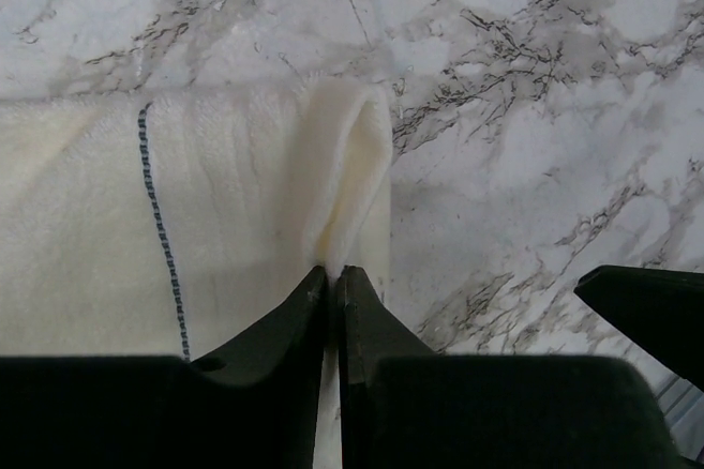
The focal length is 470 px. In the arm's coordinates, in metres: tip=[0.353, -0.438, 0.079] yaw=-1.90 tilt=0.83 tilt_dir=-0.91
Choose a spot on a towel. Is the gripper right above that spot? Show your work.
Towel: pixel (120, 217)
Going straight down, the gripper lands at: (282, 245)
Error right in the picture ≈ -0.056 m
Error up in the picture ≈ 0.016 m
Picture right, in the arm's axes = (cos(yaw), sin(yaw)) = (cos(-1.90), sin(-1.90)) = (-0.323, -0.946)
Picture up, in the arm's axes = (-sin(yaw), cos(yaw)) = (0.946, -0.323)
Move = error right × picture right + error up × picture up = -0.056 × (-0.323, -0.946) + 0.016 × (0.946, -0.323) = (0.033, 0.048) m
Goal = tip + move = (0.353, -0.438) + (0.033, 0.048) = (0.386, -0.390) m
Distance to move = √(0.033² + 0.048²) = 0.058 m
Lined up (within 0.02 m)? 0.058 ≥ 0.02, so no
